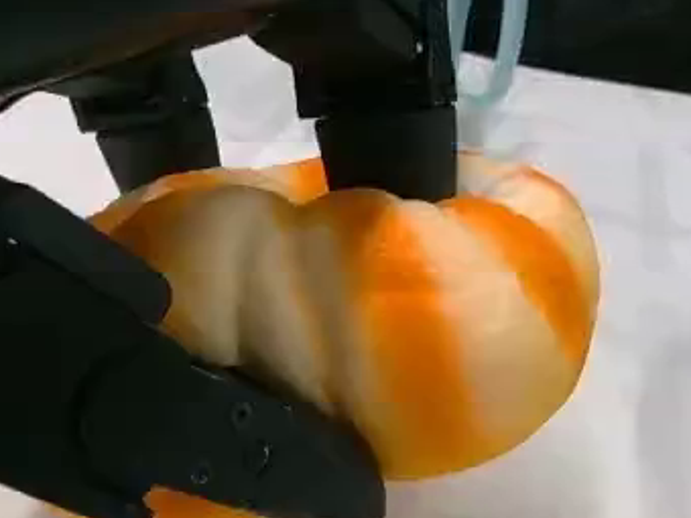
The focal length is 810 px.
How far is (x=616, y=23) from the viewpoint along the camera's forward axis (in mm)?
682

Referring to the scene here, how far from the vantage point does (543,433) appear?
222 millimetres

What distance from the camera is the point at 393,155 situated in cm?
13.5

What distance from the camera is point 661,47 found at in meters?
0.68

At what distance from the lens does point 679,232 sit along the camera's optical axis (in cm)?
32.7

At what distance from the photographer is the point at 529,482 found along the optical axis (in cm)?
20.8

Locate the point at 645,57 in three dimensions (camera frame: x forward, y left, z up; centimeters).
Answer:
(68.6, -25.9, 17.5)

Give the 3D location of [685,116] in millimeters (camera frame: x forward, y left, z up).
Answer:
(443, -189, 80)

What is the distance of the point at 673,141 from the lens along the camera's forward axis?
41.2 centimetres

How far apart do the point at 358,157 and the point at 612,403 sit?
0.14 m

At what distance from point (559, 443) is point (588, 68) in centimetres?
55.7

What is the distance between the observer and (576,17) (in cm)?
69.2

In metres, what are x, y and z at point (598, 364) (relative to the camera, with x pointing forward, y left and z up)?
(0.250, -0.078, -0.032)

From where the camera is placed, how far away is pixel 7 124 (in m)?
0.37

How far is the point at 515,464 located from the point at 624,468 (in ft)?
0.10
